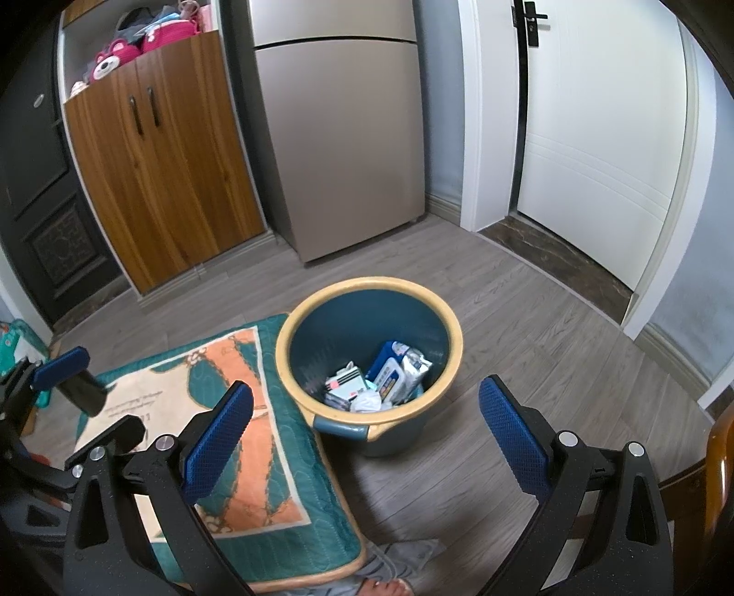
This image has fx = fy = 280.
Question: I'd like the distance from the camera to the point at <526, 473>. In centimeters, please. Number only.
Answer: 6.9

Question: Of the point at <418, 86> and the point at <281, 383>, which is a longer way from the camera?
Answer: point at <418, 86>

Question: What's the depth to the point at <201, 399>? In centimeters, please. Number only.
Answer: 36.1

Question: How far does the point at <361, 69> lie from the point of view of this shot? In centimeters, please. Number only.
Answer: 64.2

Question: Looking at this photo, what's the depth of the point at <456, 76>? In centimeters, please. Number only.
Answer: 71.3

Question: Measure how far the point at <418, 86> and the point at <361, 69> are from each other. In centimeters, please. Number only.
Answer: 24.1

